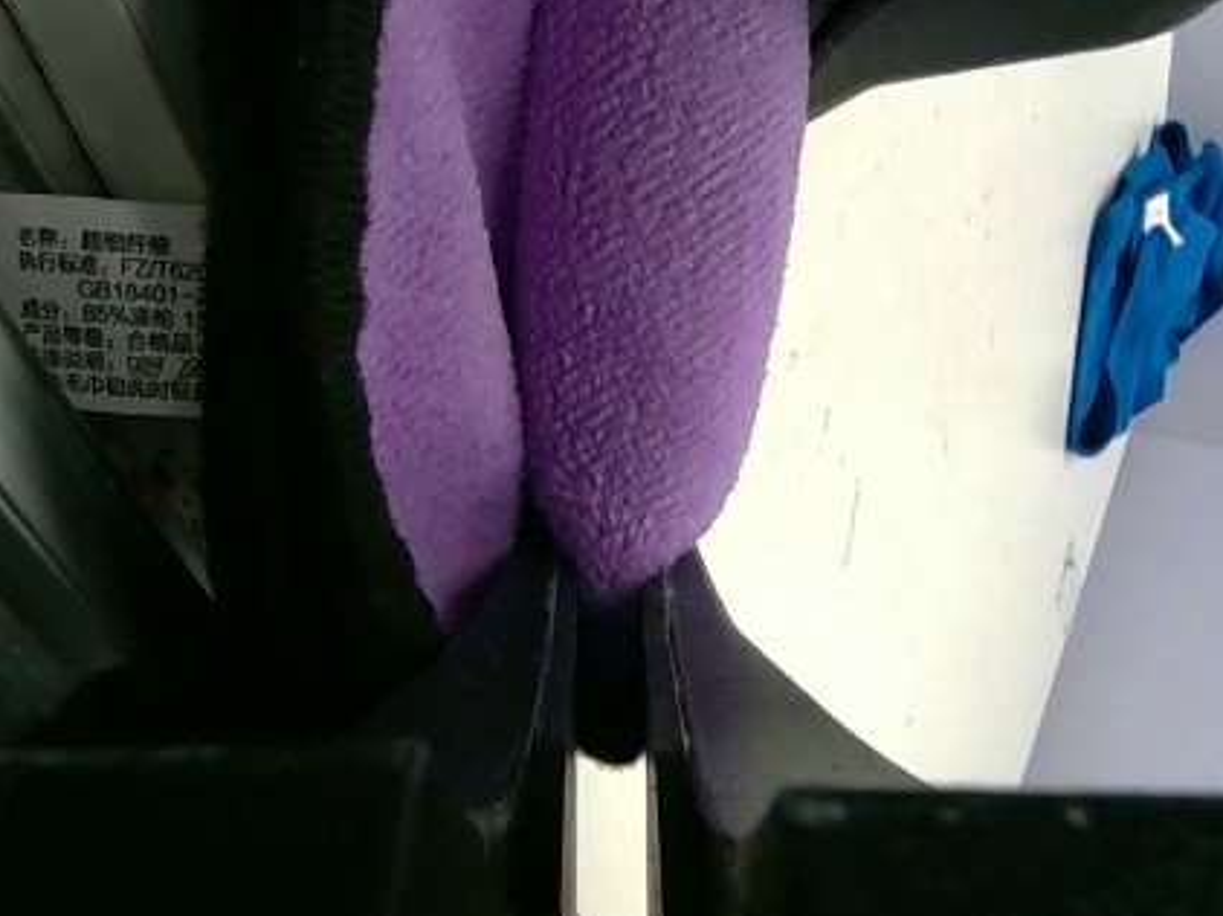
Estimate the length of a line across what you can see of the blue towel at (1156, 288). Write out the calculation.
Real size ~ 18.4 cm
Opposite edges: (1141, 409), (1177, 127)
Size in the image = sqrt((1177 - 1141)**2 + (409 - 127)**2) = 284 px
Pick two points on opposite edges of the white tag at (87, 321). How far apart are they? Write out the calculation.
Real size ~ 1.8 cm
Opposite edges: (83, 408), (95, 200)
Size in the image = sqrt((95 - 83)**2 + (408 - 200)**2) = 208 px
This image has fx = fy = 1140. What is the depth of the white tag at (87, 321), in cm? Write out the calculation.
Distance = focal length * real size / size in the image = 1140 * 1.8 / 208 = 9.9 cm
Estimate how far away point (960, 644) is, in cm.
46.2
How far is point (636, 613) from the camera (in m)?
0.127
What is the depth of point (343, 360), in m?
0.095
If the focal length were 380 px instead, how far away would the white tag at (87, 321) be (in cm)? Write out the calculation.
Distance = focal length * real size / size in the image = 380 * 1.8 / 208 = 3.3 cm
